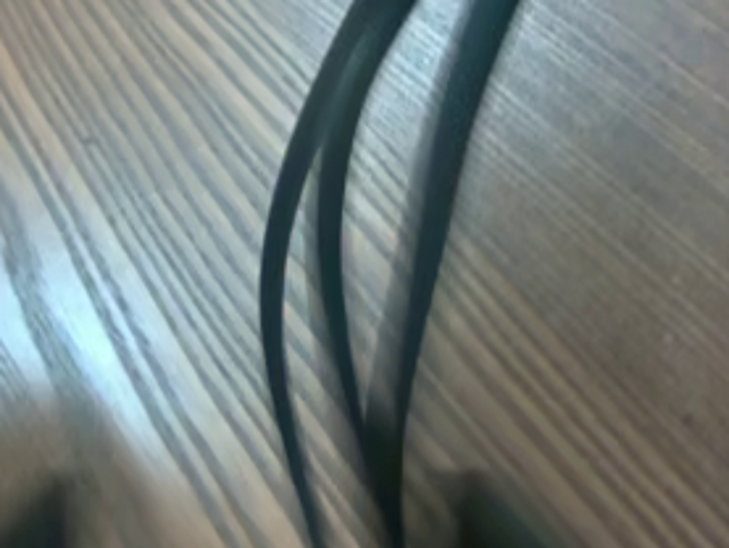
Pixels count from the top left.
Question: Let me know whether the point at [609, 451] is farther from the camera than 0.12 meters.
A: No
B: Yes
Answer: B

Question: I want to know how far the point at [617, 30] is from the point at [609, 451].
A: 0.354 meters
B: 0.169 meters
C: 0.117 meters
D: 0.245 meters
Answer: C

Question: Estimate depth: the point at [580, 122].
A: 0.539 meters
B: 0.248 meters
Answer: B

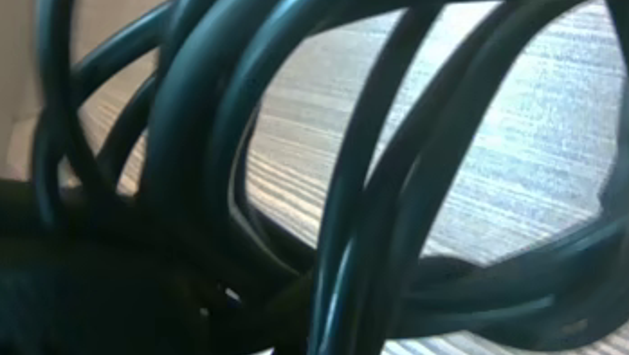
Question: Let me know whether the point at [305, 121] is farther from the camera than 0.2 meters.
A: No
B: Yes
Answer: B

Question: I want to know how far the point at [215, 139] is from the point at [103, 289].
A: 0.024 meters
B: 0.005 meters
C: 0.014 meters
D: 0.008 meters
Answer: A

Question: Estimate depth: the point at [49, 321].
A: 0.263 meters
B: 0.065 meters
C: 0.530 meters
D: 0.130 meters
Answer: B

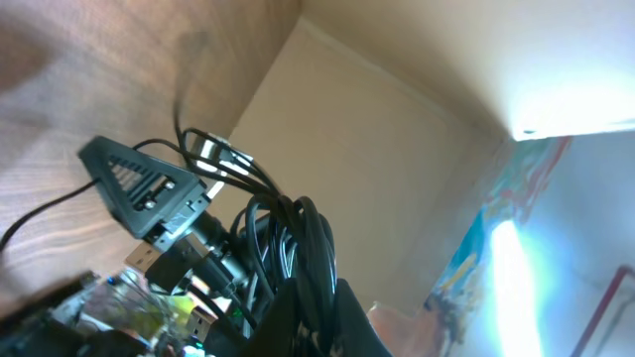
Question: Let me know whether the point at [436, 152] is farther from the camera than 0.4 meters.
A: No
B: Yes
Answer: B

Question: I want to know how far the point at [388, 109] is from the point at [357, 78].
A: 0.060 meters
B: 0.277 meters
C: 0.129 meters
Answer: C

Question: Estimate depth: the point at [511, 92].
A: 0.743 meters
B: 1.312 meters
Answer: A

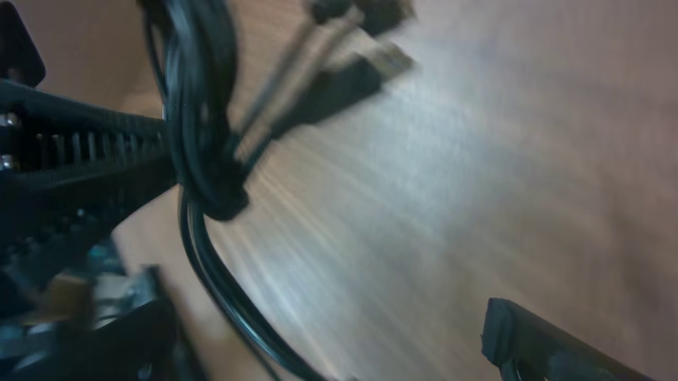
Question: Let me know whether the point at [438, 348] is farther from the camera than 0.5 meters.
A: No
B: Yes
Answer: A

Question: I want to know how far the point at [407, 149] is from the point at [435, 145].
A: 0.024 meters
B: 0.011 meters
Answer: A

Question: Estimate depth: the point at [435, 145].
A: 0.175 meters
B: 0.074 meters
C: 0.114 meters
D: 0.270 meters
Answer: D

